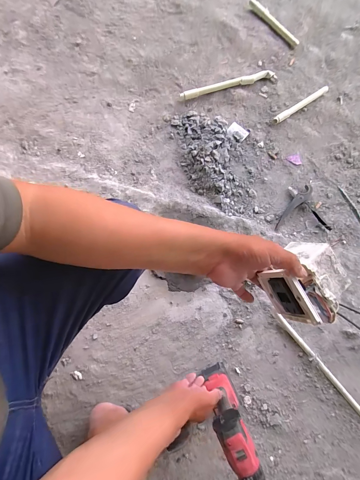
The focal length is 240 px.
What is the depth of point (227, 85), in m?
0.781
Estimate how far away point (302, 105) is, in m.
0.769
